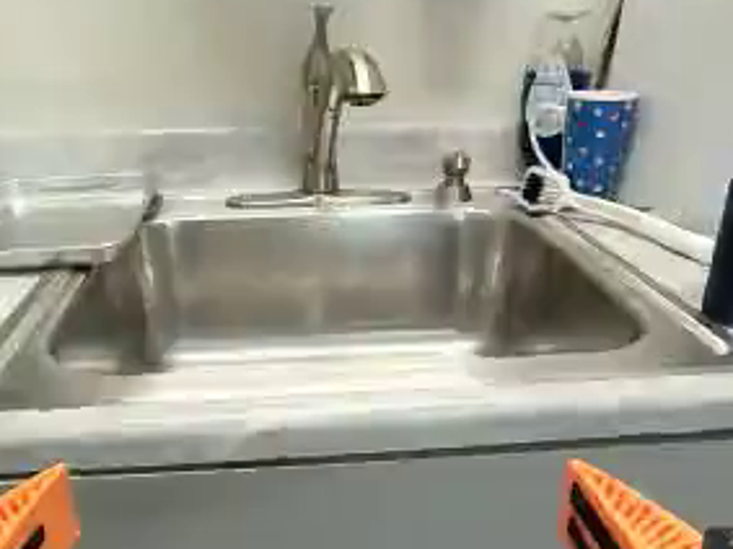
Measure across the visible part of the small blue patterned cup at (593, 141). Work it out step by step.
Actual span ≈ 7.8 cm
Edges: (566, 138), (628, 146)
Apparent span = √((628 − 566)² + (146 − 138)²) = 63 px
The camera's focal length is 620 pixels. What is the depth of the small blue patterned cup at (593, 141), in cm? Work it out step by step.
Distance from the camera = focal length × actual span / apparent span = 620 × 7.8 / 63 = 76.8 cm
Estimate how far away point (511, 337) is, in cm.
84.1
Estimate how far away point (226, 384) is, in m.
0.464
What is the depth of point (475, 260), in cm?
86.4
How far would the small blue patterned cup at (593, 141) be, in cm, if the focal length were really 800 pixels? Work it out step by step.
Distance from the camera = focal length × actual span / apparent span = 800 × 7.8 / 63 = 99.0 cm
